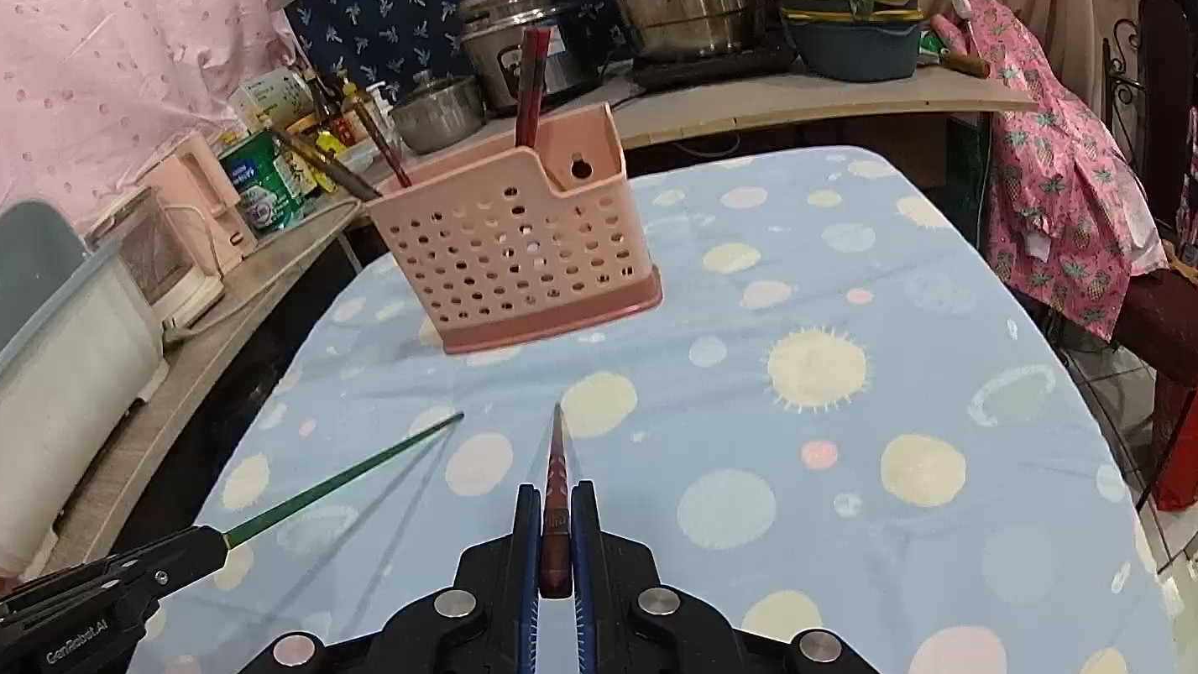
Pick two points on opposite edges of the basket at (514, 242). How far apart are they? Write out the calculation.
Real size ≈ 16.1 cm
Edges: (483, 140), (541, 338)
Size in the image = √((541 − 483)² + (338 − 140)²) = 206 px
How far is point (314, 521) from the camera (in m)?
0.334
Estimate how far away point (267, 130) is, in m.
0.810
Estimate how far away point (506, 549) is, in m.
0.094
